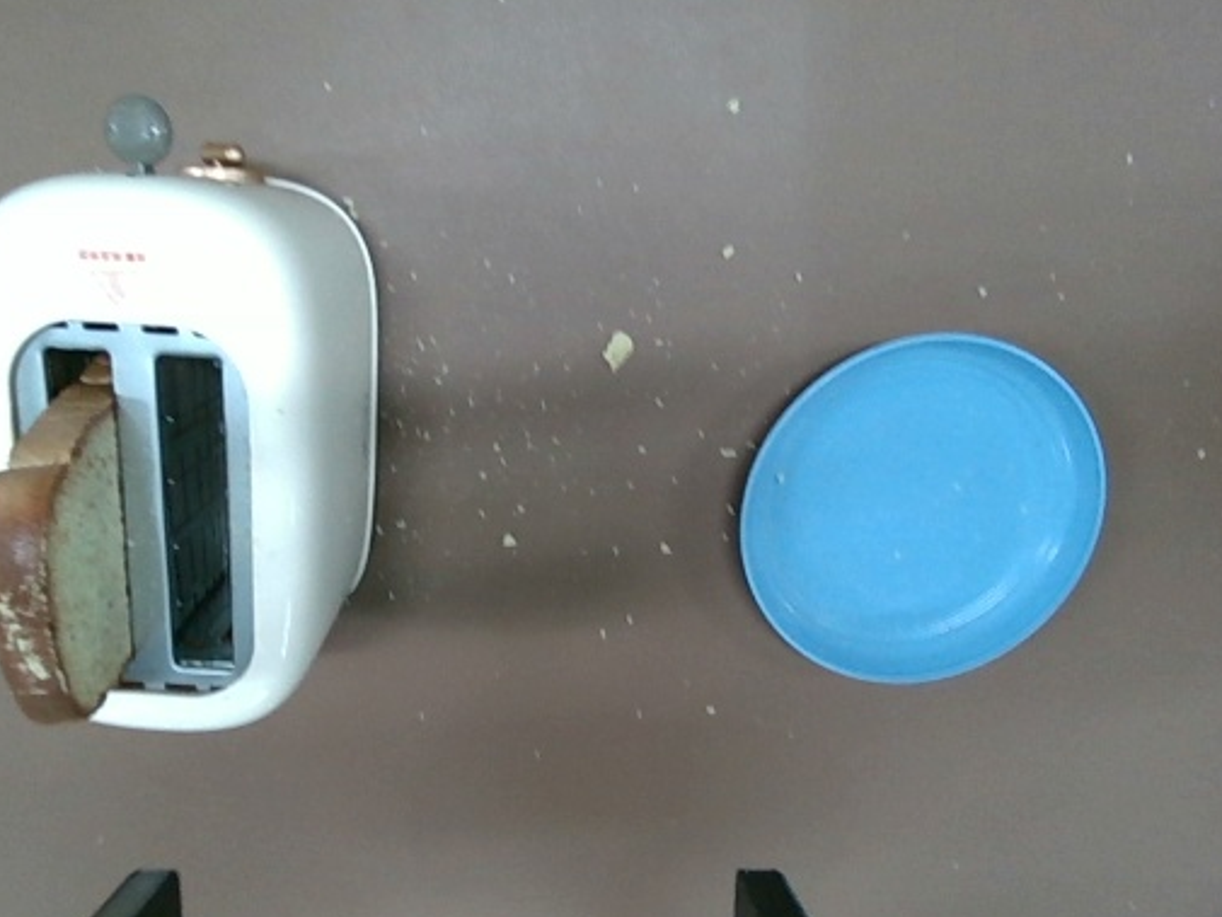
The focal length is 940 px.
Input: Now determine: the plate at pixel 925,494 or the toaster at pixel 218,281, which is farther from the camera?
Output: The plate is the more distant one.
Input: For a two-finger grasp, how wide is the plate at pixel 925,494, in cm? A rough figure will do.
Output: The plate at pixel 925,494: about 20 cm.
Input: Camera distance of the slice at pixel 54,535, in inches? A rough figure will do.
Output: Around 12 in.
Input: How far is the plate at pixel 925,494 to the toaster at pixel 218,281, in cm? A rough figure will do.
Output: The distance is about 39 cm.
